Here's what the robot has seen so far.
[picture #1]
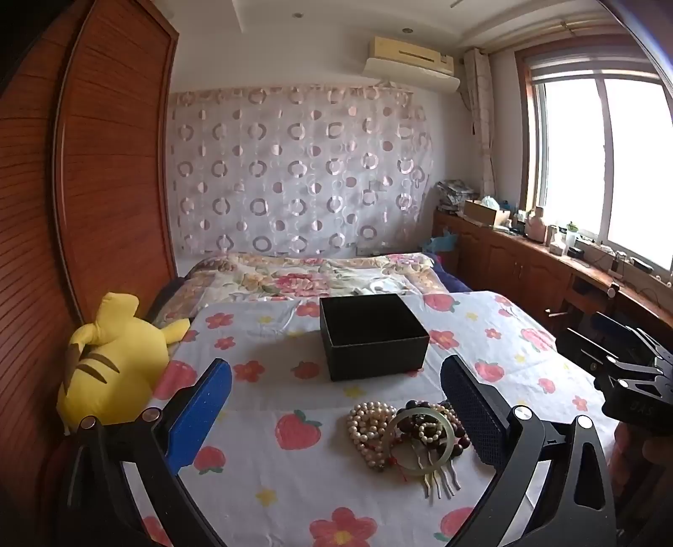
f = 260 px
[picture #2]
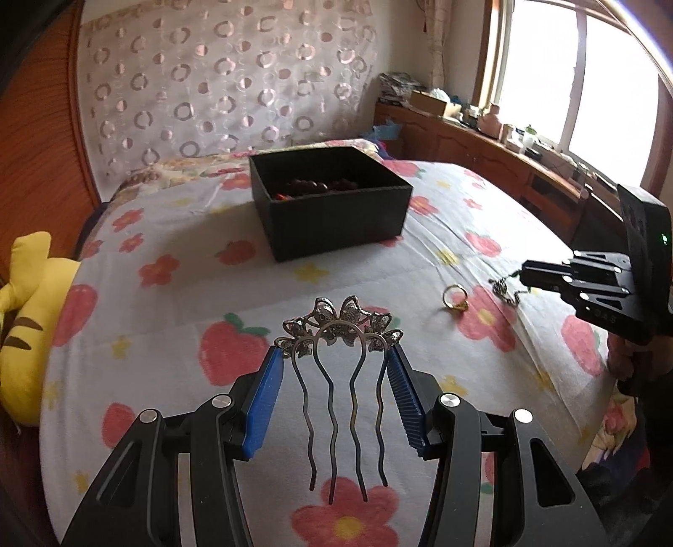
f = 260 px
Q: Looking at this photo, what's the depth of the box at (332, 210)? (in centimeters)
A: 20 cm
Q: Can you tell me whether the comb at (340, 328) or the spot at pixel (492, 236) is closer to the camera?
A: The comb at (340, 328)
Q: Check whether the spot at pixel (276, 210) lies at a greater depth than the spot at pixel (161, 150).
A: No
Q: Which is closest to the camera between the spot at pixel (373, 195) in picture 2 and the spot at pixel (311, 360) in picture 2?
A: The spot at pixel (311, 360) in picture 2
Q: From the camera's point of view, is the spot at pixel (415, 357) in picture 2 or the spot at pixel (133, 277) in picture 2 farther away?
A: The spot at pixel (133, 277) in picture 2
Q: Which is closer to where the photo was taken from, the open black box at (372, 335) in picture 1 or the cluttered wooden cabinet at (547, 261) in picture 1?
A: The open black box
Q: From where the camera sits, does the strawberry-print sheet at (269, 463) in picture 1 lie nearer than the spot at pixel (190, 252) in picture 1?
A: Yes
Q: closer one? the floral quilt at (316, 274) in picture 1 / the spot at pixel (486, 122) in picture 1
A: The floral quilt at (316, 274) in picture 1
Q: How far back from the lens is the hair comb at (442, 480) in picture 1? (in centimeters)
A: 18 cm
